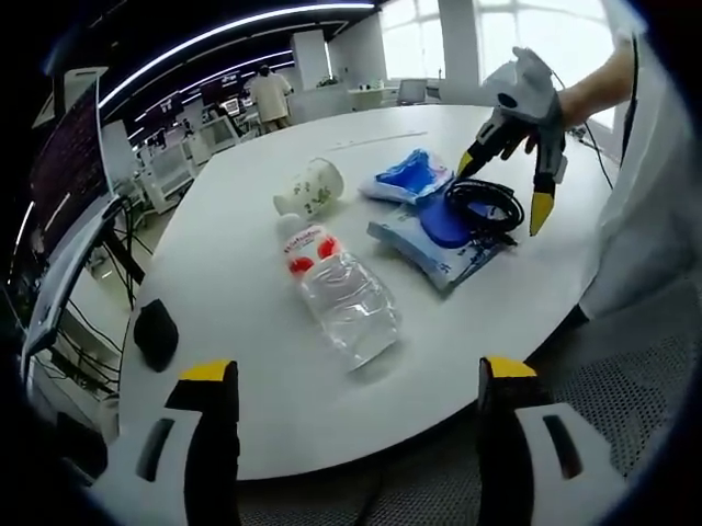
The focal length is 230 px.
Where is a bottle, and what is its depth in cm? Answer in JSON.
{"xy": [347, 298], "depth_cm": 16.3}
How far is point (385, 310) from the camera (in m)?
0.17
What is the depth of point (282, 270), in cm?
25.0
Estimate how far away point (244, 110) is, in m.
2.48
